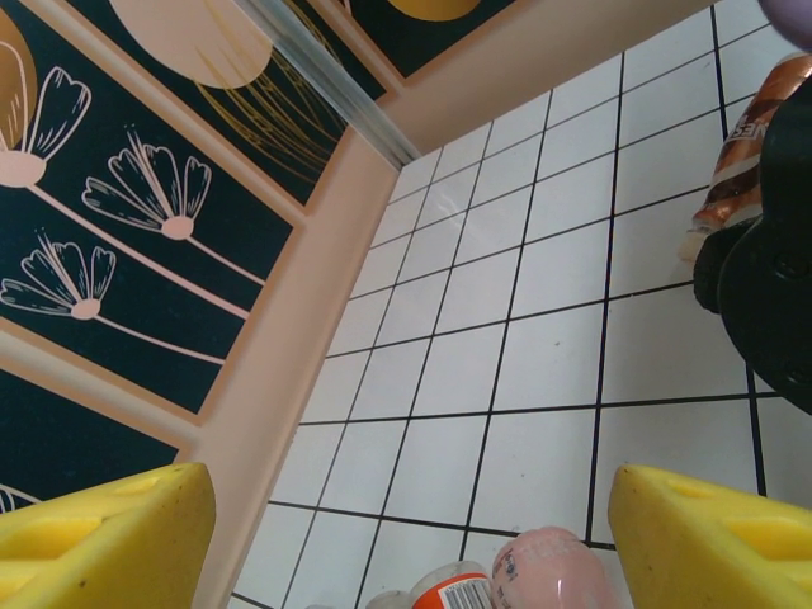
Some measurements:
Find the distance between the pink bottle located at (546, 570) and the camera. (in millimetres) Digits only.
=> 273
In the wrist camera image, what side-to-side and up-down translation aligns the tool tip with the pink bottle located at (546, 570) (millimetres)? Digits only. Positive means right and up.
=> [76, -179]
